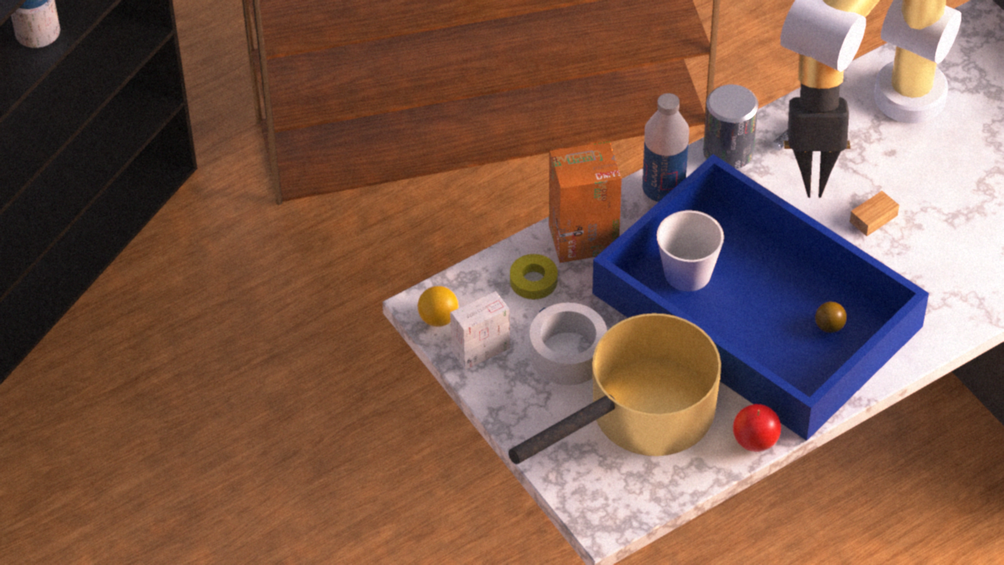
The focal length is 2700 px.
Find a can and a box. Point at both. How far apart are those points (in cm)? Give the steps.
Can: at (730, 125), depth ≈ 383.1 cm
Box: at (583, 200), depth ≈ 370.8 cm
Offset across the image ≈ 23.9 cm
Depth offset = 383.1 − 370.8 = 12.3 cm
Total distance = √(offset across the image² + depth offset²) = √(23.9² + 12.3²) = 26.9 cm
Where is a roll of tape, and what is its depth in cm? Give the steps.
Location: (562, 323)
Edges: (552, 381), (576, 304)
Apparent size = √((576 − 552)² + (381 − 304)²) = 81 px
Real size ≈ 11.4 cm
Depth = focal length × real size ÷ apparent size = 2700 × 11.4 ÷ 81 = 380.0 cm
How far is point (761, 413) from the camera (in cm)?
356.4
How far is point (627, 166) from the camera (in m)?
5.075
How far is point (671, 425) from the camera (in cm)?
354.0
